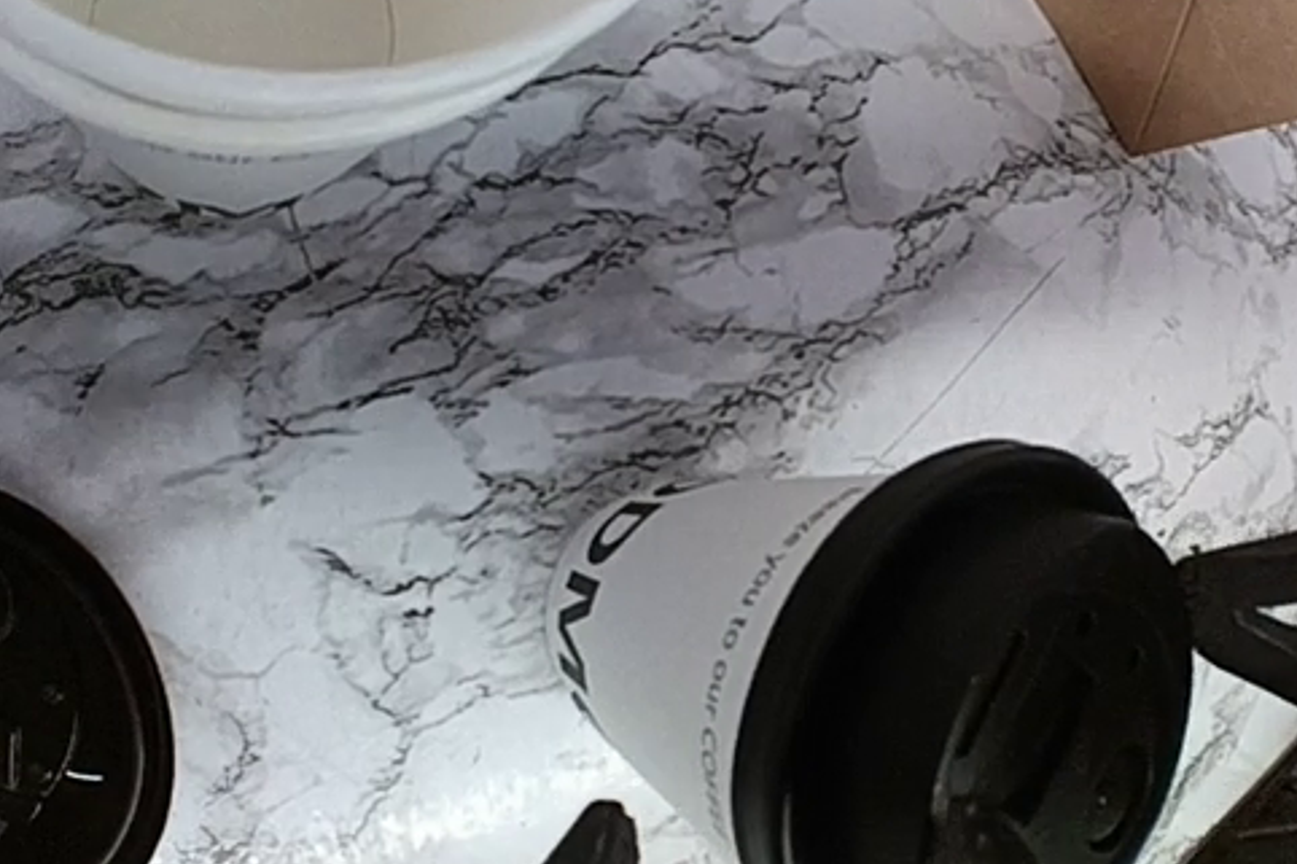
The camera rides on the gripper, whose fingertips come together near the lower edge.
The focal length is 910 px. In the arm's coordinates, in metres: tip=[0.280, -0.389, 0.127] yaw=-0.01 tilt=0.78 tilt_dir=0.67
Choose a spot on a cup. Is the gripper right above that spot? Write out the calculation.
Cup: pixel (784, 644)
Going straight down, the gripper lands at: (722, 798)
Gap right in the image ≈ 0.008 m
Gap up in the image ≈ 0.020 m
Image right, in the arm's axes = (cos(yaw), sin(yaw)) = (cos(-0.01), sin(-0.01)) = (1.000, -0.010)
Image up, in the arm's axes = (-sin(yaw), cos(yaw)) = (0.010, 1.000)
Move = gap right × image right + gap up × image up = 0.008 × (1.000, -0.010) + 0.020 × (0.010, 1.000) = (0.008, 0.020) m
Goal = tip + move = (0.280, -0.389) + (0.008, 0.020) = (0.288, -0.369) m
Length of the move = √(0.008² + 0.020²) = 0.022 m
Lined up (within 0.02 m)? 0.022 ≥ 0.02, so no
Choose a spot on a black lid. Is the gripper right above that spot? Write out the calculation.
Black lid: pixel (39, 725)
Going straight down, the gripper lands at: (722, 798)
Gap right in the image ≈ -0.096 m
Gap up in the image ≈ -0.012 m (measured parallel to the ground, though from here the point appears above the landing spot)
Image right, in the arm's axes = (cos(yaw), sin(yaw)) = (cos(-0.01), sin(-0.01)) = (1.000, -0.010)
Image up, in the arm's axes = (-sin(yaw), cos(yaw)) = (0.010, 1.000)
Move = gap right × image right + gap up × image up = -0.096 × (1.000, -0.010) + (-0.012) × (0.010, 1.000) = (-0.096, -0.011) m
Goal = tip + move = (0.280, -0.389) + (-0.096, -0.011) = (0.184, -0.400) m
Length of the move = √((-0.096)² + (-0.011)²) = 0.097 m
Lined up (within 0.02 m)? 0.097 ≥ 0.02, so no
